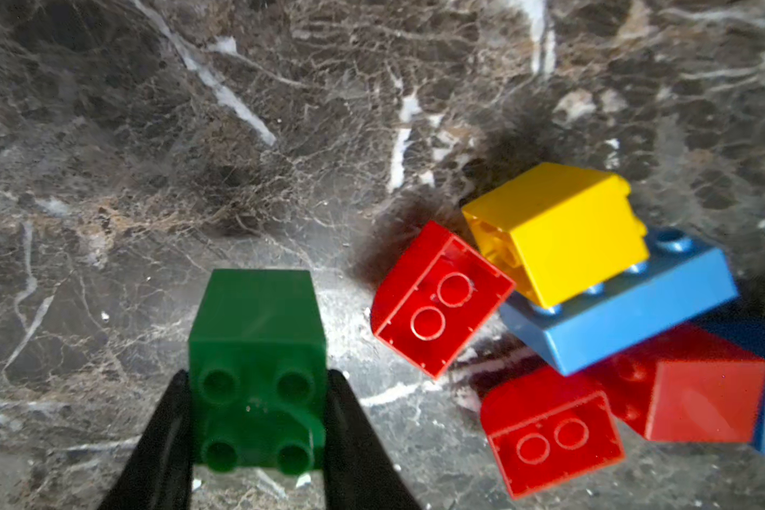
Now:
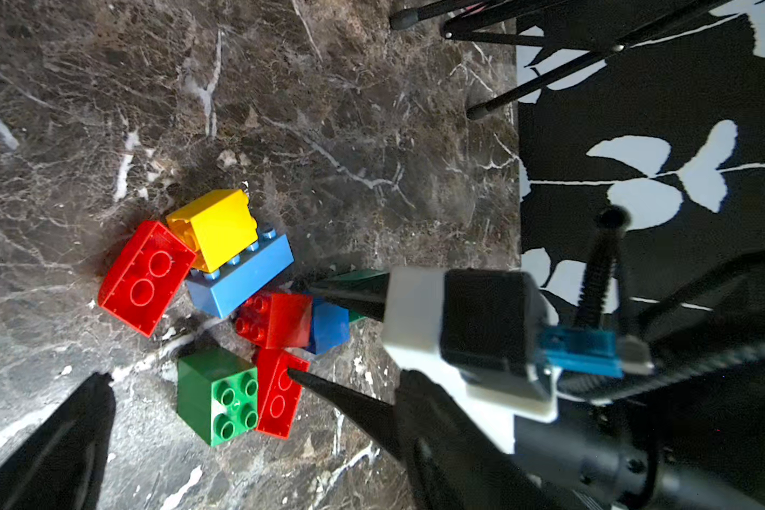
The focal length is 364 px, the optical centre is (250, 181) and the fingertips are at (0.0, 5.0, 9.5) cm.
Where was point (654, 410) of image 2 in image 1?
out of view
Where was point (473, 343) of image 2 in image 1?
out of view
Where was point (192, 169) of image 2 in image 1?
[505, 133]
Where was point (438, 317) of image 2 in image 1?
out of view
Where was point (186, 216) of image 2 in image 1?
[500, 219]
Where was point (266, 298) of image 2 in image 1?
[644, 361]
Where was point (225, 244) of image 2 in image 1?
[576, 265]
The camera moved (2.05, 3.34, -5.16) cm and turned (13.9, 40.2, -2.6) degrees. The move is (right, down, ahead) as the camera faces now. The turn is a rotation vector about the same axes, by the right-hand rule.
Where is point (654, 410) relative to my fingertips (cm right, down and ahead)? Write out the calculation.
In image 1: out of view, so can't triangulate
Depth by eye ~ 15.2 cm
Right of the camera ~ 17.0 cm
Down from the camera ~ 9.0 cm
Offset = (right, down, depth) - fingertips = (17.0, 9.0, 15.2) - (0.0, 5.0, 9.5) = (17.0, 4.0, 5.7) cm
Between the fingers? no
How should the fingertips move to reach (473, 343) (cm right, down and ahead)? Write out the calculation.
In image 1: out of view, so can't triangulate
Depth by eye ~ 11.3 cm
Right of the camera ~ 7.0 cm
Down from the camera ~ 4.7 cm
Offset = (right, down, depth) - fingertips = (7.0, 4.7, 11.3) - (0.0, 5.0, 9.5) = (7.0, -0.3, 1.8) cm
Between the fingers? no
